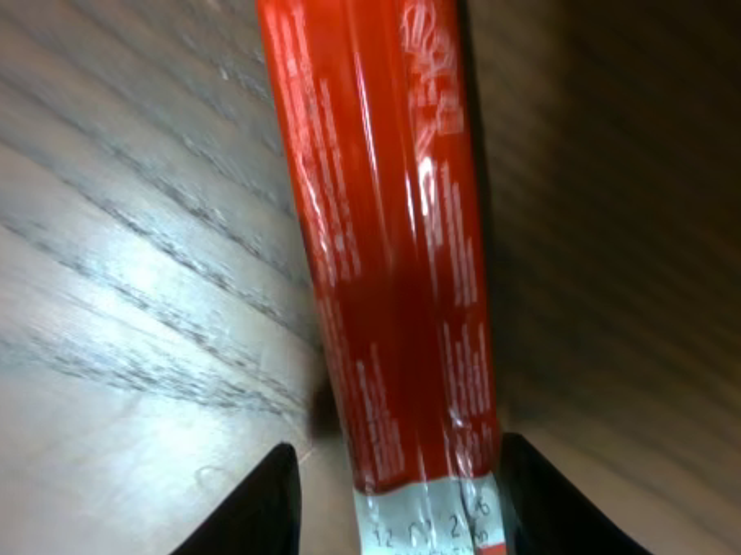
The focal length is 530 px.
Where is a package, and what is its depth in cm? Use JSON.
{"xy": [364, 54], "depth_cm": 7.8}
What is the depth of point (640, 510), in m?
0.115
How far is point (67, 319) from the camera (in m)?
0.095
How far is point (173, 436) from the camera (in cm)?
10.3
